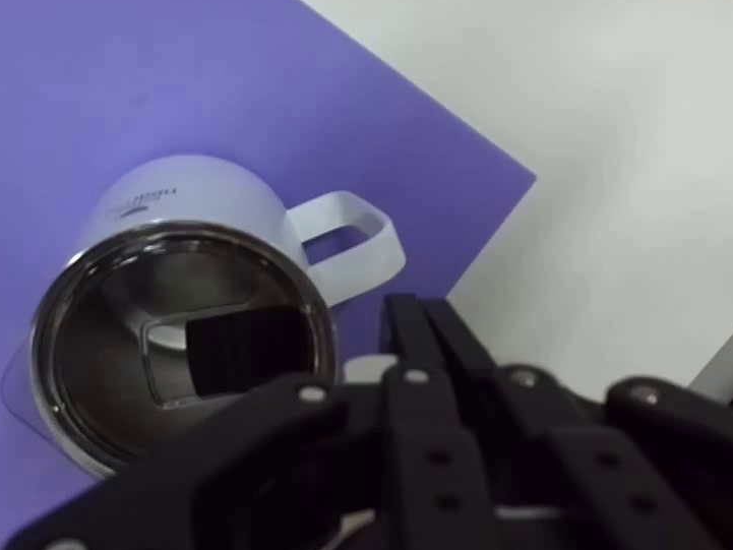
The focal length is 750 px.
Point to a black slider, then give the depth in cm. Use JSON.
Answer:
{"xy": [249, 352], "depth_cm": 21.2}

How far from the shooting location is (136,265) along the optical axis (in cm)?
19.6

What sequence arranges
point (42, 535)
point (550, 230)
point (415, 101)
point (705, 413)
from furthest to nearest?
point (550, 230), point (415, 101), point (705, 413), point (42, 535)

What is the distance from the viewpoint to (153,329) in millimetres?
204

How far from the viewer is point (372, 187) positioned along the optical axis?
30.3cm

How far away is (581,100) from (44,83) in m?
0.21

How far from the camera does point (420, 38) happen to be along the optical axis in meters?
0.29

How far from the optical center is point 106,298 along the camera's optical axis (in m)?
0.20

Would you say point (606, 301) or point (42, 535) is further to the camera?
point (606, 301)

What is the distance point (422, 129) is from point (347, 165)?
0.03m

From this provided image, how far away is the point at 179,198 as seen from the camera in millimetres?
213

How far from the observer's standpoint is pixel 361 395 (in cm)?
13.1

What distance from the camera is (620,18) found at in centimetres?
30.1

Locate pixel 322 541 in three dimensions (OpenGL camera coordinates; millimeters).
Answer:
(-7, -43, -121)

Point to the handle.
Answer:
(354, 240)

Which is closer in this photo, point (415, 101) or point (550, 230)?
point (415, 101)

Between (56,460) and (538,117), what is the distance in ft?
0.82

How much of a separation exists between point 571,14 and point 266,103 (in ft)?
0.40

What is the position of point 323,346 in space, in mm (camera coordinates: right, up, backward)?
(-12, -20, -213)
